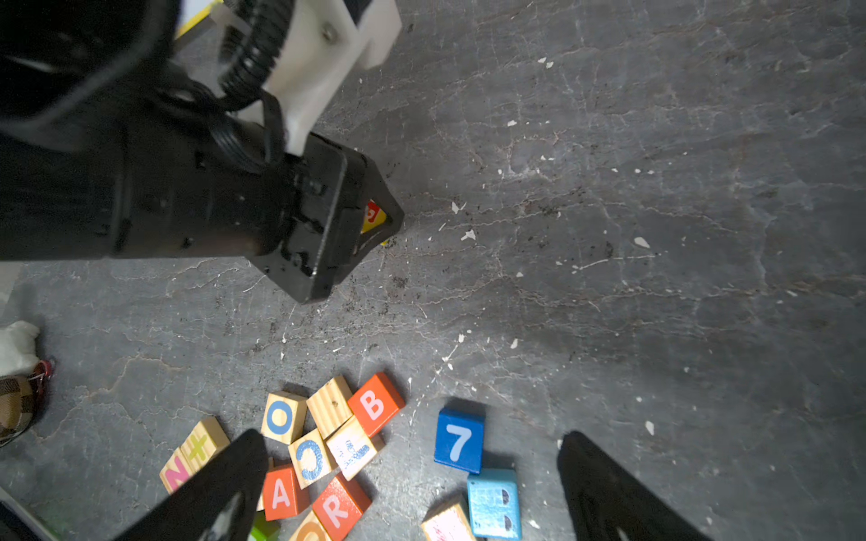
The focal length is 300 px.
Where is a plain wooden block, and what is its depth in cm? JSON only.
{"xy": [329, 401], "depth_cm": 22.6}
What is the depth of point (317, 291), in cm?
13.5
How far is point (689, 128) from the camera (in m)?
0.200
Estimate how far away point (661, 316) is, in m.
0.186
